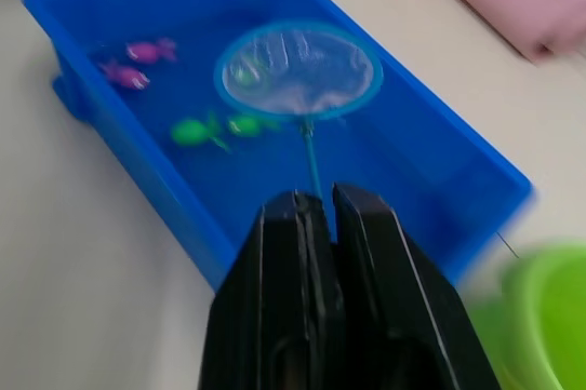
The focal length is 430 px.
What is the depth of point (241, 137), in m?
0.29
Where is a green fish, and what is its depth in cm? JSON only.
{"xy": [189, 133], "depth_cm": 28.2}
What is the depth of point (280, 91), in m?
0.19
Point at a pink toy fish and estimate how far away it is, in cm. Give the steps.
Pixel: (141, 52)
Edges: (128, 54), (174, 49)
Span in the image = √((174 - 128)² + (54 - 49)²) = 46 px
True span ≈ 3.5 cm
Depth = focal length · true span / span in the image = 430 · 3.5 / 46 = 32.7 cm
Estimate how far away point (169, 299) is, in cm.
24.6
